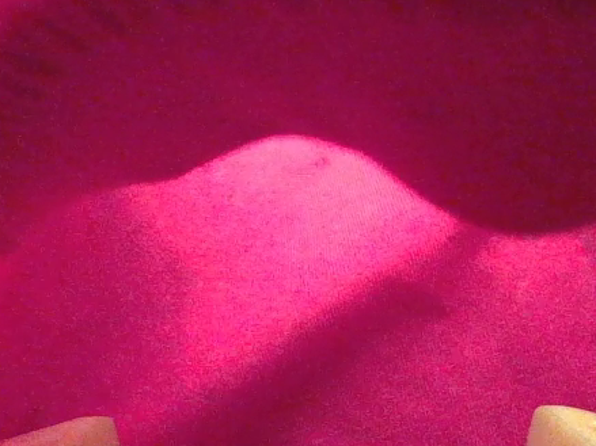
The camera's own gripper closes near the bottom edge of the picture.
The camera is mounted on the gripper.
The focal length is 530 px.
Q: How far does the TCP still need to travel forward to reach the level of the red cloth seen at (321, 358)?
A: 0.023 metres
